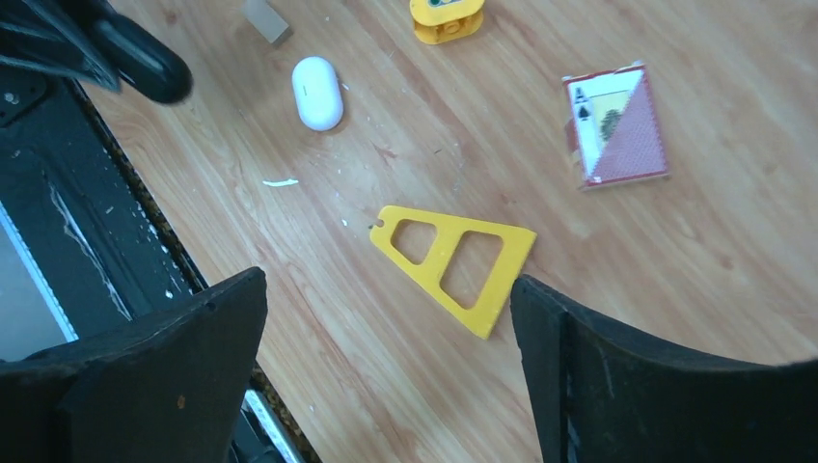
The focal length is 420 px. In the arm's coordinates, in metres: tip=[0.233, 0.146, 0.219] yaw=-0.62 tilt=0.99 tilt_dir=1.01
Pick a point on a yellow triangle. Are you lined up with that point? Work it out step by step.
Yellow triangle: at (478, 317)
Going straight down, the gripper lands at: (423, 277)
Gap right in the picture: about 0.044 m
Gap up in the picture: about -0.032 m
Picture right, in the arm's axes = (cos(yaw), sin(yaw)) = (cos(-0.62), sin(-0.62)) = (0.814, -0.581)
Picture up, in the arm's axes = (-sin(yaw), cos(yaw)) = (0.581, 0.814)
Move = gap right * picture right + gap up * picture up = 0.044 * (0.814, -0.581) + (-0.032) * (0.581, 0.814) = (0.017, -0.052) m
Goal = tip + move = (0.233, 0.146) + (0.017, -0.052) = (0.250, 0.094) m
Distance to move = sqrt(0.017^2 + (-0.052)^2) = 0.055 m
Lined up (within 0.02 m)? 0.055 >= 0.02, so no
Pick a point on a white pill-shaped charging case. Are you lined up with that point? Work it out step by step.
White pill-shaped charging case: at (316, 89)
Going straight down, the gripper lands at: (423, 277)
Gap right in the picture: about -0.090 m
Gap up in the picture: about 0.162 m
Picture right, in the arm's axes = (cos(yaw), sin(yaw)) = (cos(-0.62), sin(-0.62)) = (0.814, -0.581)
Picture up, in the arm's axes = (-sin(yaw), cos(yaw)) = (0.581, 0.814)
Move = gap right * picture right + gap up * picture up = -0.090 * (0.814, -0.581) + 0.162 * (0.581, 0.814) = (0.021, 0.184) m
Goal = tip + move = (0.233, 0.146) + (0.021, 0.184) = (0.254, 0.330) m
Distance to move = sqrt(0.021^2 + 0.184^2) = 0.185 m
Lined up (within 0.02 m)? 0.185 >= 0.02, so no
